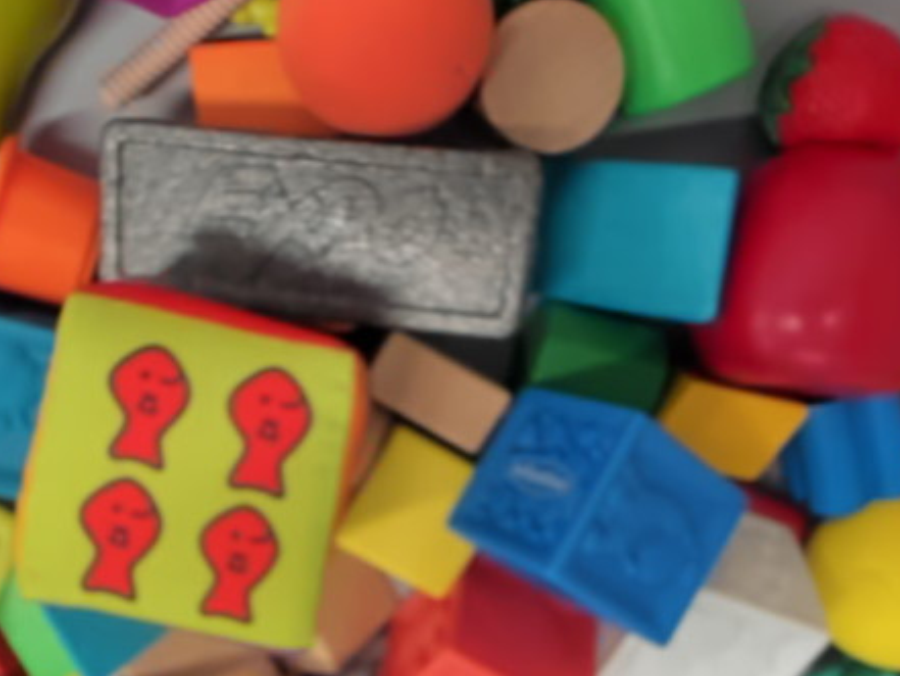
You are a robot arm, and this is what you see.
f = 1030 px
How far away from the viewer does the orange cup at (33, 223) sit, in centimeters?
30.9 centimeters
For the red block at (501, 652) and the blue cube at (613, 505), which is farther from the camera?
The red block
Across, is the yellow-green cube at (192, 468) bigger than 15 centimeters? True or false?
False
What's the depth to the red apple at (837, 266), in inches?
11.6 inches
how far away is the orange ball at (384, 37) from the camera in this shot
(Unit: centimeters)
26.7 centimeters
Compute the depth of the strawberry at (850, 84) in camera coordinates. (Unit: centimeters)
30.8 centimeters
